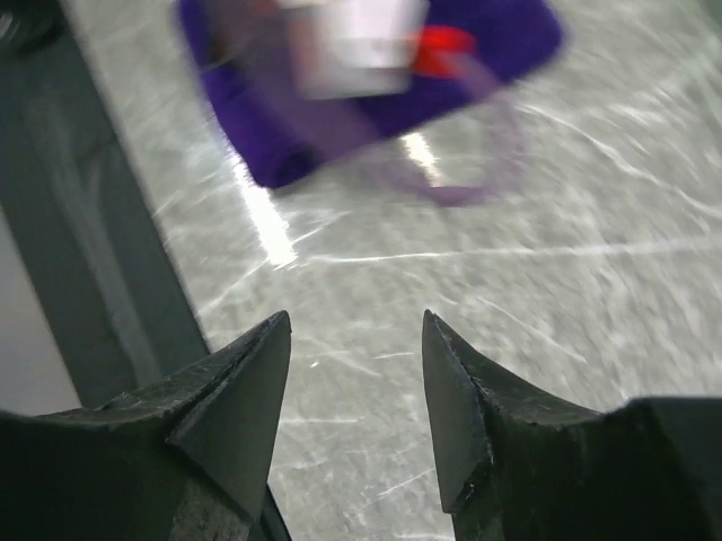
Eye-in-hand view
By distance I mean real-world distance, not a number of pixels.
I'm wondering how far pixel <258, 148> is from pixel <90, 68>. My estimate is 18.3 cm.
Depth to pixel <685, 218>, please. 33.0 cm, roughly.
Tell me how far into the scene pixel <410, 257> sits, measured from the camera. Depth: 34.6 cm.
What is the direct line distance between pixel <397, 211> and pixel <685, 218>? The distance is about 21.7 cm.
depth of pixel <121, 322> It's roughly 35.9 cm from the lens.
